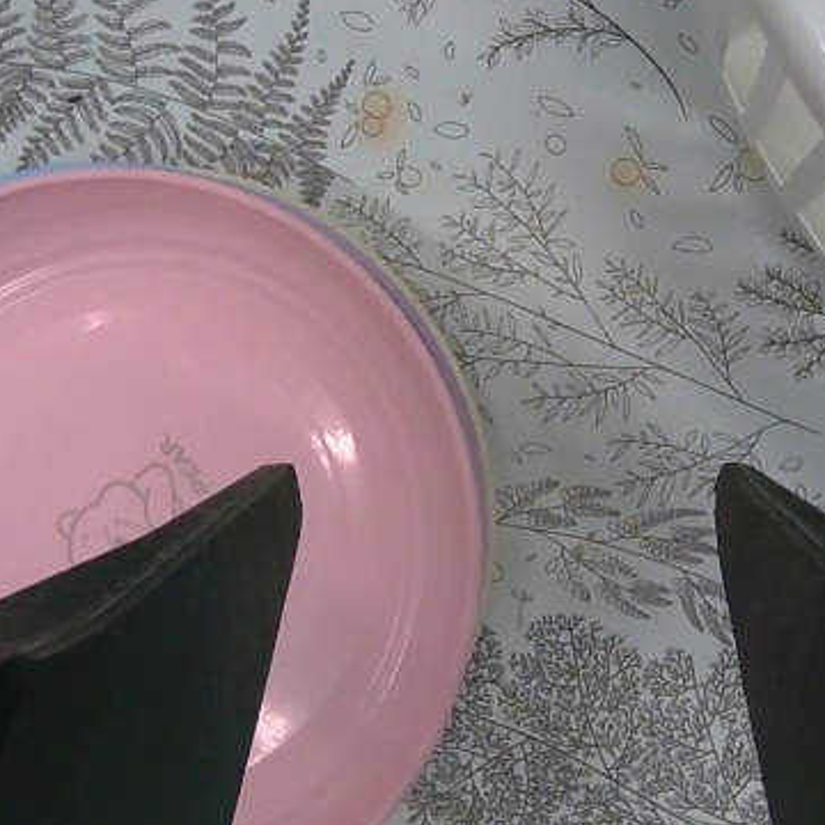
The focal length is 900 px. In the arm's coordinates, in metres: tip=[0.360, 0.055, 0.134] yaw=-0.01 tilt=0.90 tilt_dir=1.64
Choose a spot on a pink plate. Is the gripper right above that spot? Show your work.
Pink plate: pixel (69, 349)
Where the gripper would land: (546, 444)
Offset right in the image ~ -0.132 m
Offset up in the image ~ 0.027 m
Image right, in the arm's axes = (cos(yaw), sin(yaw)) = (cos(-0.01), sin(-0.01)) = (1.000, -0.010)
Image up, in the arm's axes = (-sin(yaw), cos(yaw)) = (0.010, 1.000)
Move = offset right * image right + offset up * image up = -0.132 * (1.000, -0.010) + 0.027 * (0.010, 1.000) = (-0.132, 0.028) m
Goal = tip + move = (0.360, 0.055) + (-0.132, 0.028) = (0.228, 0.083) m
Length of the move = sqrt((-0.132)**2 + 0.028**2) = 0.135 m
Lined up (within 0.02 m)? 0.135 >= 0.02, so no
